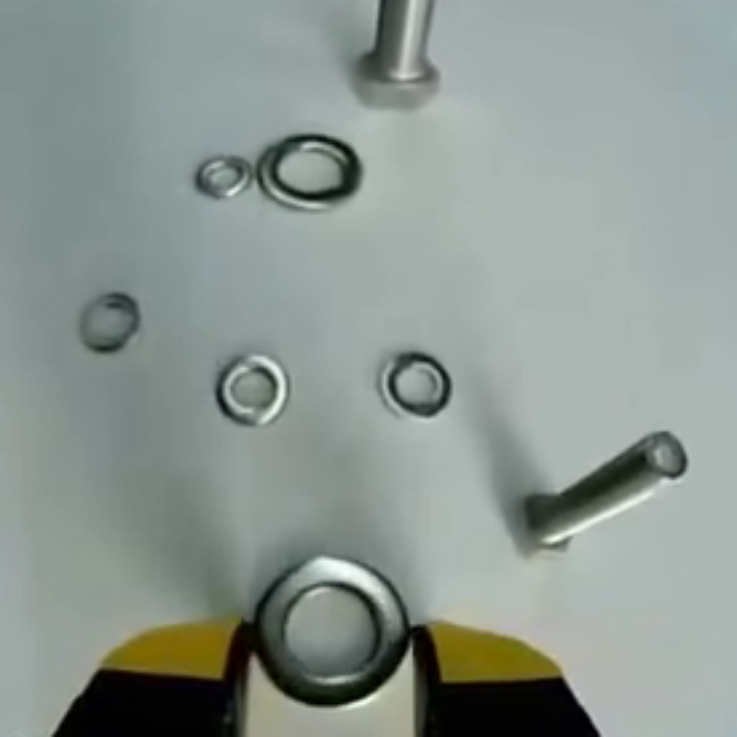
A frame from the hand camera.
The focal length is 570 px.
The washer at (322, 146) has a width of 3.4 centimeters.
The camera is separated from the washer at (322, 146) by 18.5 centimeters.
